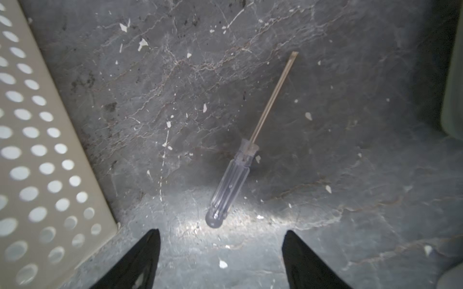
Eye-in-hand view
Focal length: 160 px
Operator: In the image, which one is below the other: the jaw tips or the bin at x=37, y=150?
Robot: The jaw tips appear below the bin at x=37, y=150 in the image.
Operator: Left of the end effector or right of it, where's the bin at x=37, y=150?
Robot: For alignment with the bin at x=37, y=150, the direction of travel is left.
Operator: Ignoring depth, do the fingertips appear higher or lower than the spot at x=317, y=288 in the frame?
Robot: The fingertips are higher in the frame.
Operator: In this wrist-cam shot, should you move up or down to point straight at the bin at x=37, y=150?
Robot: Per the wrist feed, pointing the jaws at the bin at x=37, y=150 needs a move up.
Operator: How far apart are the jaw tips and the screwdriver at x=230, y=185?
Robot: The distance separating the screwdriver at x=230, y=185 from the fingertips is 5.2 centimeters.
